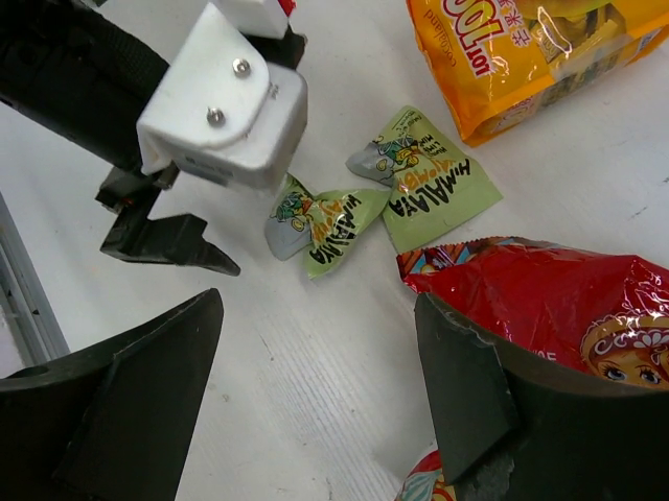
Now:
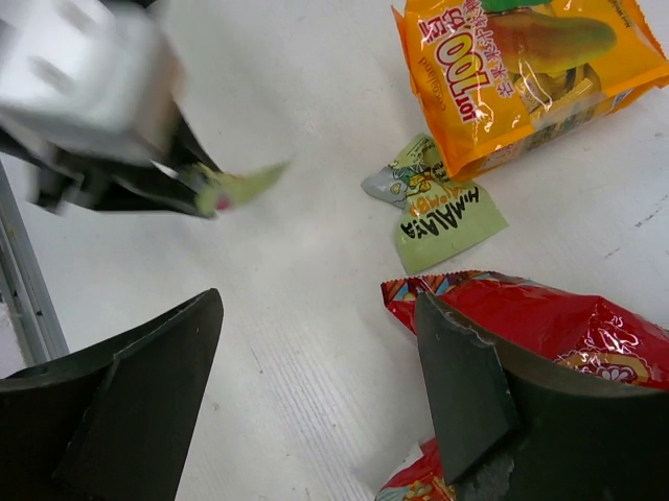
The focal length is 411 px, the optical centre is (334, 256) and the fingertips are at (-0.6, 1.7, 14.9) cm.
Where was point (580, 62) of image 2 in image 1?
[602, 2]
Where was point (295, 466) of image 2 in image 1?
[313, 455]
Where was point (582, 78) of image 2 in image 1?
[605, 20]
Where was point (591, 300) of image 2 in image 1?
[626, 259]
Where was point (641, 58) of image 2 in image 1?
out of view
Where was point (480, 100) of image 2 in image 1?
[493, 52]
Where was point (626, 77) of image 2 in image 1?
[654, 16]
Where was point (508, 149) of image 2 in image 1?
[525, 105]
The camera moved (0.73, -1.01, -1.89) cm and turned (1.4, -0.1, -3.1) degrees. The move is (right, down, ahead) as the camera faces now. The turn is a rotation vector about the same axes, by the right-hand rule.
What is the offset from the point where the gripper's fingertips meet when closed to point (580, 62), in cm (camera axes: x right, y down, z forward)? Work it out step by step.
Same point in image 1: (602, 2)
Lens distortion: small
With the camera's turn undone = (602, 2) rotated by (-1.4, 0.1, 3.1) degrees = (612, 30)
Shift in x = 612 − 580 = 32 px
Pixels from centre = 612 − 334 = 278 px
Depth = (focal length × move right − pixels from centre × move ahead) / shift = (411 × 0.73 − 278 × (-1.89)) / 32 = (300.03 − (-525.42)) / 32 = 825.45 / 32 = 25.8 cm
Right of the camera ≈ 15.7 cm
Down from the camera ≈ -12.4 cm
From the fingertips = (right, down, depth) − fingertips = (15.7, -12.4, 25.8) − (-0.6, 1.7, 14.9) = (16.3, -14.1, 10.9) cm
Between the fingers? no
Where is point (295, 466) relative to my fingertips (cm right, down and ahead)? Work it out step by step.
Same point in image 1: (313, 455)
Lens distortion: small
With the camera's turn undone = (313, 455) rotated by (-1.4, 0.1, 3.1) degrees = (302, 466)
Shift in x = 302 − 295 = 7 px, too small to triangulate
Depth by eye ≈ 31.4 cm
Right of the camera ≈ -3.1 cm
Down from the camera ≈ 16.2 cm
From the fingertips = (right, down, depth) − fingertips = (-3.1, 16.2, 31.4) − (-0.6, 1.7, 14.9) = (-2.5, 14.5, 16.5) cm
Between the fingers? no
